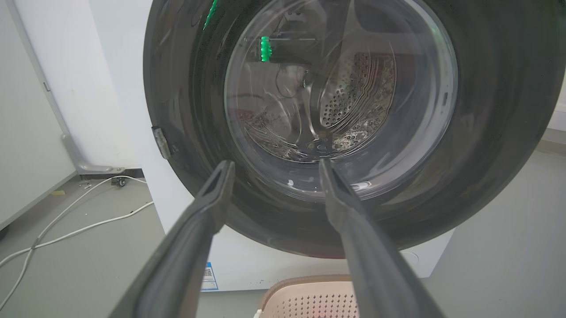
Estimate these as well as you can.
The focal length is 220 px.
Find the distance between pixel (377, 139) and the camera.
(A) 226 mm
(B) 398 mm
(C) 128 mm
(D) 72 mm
(B)
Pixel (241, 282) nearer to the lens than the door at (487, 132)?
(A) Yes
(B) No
(B)
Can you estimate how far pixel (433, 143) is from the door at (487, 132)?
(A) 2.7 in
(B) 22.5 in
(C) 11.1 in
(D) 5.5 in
(A)
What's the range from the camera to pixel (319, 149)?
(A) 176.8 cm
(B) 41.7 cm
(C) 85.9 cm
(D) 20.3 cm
(B)
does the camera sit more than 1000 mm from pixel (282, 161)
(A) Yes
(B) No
(B)
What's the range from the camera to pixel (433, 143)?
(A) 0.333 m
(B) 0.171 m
(A)
